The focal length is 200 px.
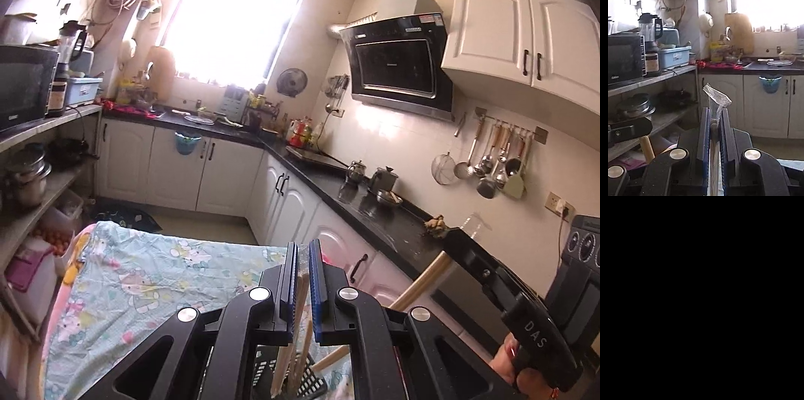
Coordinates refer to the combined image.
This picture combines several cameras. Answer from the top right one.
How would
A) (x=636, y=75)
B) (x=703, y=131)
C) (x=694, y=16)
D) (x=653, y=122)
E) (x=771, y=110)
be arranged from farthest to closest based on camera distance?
(x=694, y=16), (x=771, y=110), (x=653, y=122), (x=636, y=75), (x=703, y=131)

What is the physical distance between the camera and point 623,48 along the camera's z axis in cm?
103.1

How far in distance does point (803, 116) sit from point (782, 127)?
8.74 inches

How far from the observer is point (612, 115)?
4.250 ft

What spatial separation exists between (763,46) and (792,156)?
121.5 cm

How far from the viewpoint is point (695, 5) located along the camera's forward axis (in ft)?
6.411

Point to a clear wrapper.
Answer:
(715, 178)

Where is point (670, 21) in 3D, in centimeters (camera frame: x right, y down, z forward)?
(-34.8, -72.6, 180.2)

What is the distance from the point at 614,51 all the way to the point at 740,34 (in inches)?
58.55

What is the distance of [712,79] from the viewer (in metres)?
1.839

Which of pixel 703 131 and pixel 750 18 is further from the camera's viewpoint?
pixel 750 18

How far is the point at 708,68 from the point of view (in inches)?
71.75

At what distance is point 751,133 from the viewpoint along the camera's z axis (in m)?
1.844

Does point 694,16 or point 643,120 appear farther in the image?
point 694,16

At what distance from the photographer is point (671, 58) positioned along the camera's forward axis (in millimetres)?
1562

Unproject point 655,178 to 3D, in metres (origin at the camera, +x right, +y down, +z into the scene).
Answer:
(-0.019, 0.031, 0.071)

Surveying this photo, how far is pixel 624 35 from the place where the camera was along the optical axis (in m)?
1.018

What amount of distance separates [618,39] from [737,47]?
1.426 metres
